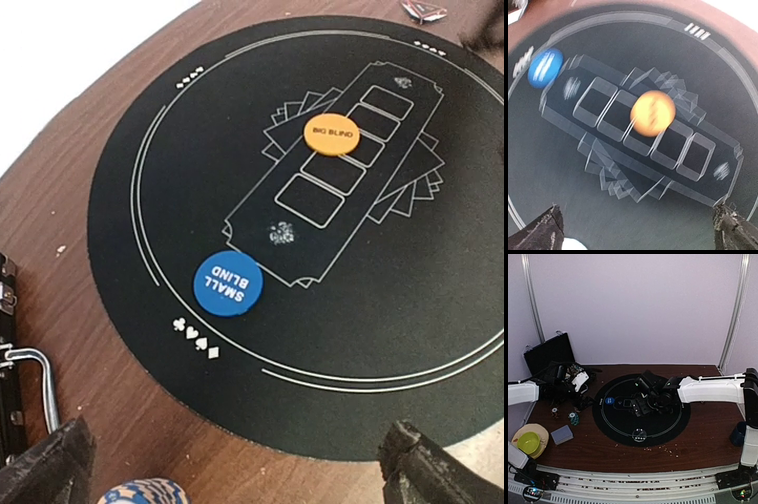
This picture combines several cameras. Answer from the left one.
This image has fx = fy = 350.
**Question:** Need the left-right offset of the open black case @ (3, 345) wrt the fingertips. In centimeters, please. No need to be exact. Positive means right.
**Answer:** -18

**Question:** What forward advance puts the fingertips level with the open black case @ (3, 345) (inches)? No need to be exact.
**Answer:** 5

